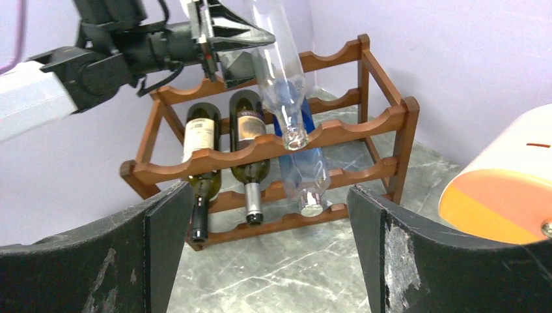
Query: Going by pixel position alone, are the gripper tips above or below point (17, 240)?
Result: above
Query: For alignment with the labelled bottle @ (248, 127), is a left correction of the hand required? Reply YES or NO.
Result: YES
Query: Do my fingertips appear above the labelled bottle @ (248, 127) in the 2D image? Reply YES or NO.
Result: NO
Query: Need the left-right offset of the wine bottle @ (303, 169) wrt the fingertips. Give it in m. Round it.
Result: 0.04 meters right
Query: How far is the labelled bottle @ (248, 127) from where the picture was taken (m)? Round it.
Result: approximately 0.53 meters
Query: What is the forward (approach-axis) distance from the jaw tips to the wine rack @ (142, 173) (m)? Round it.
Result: approximately 0.16 meters
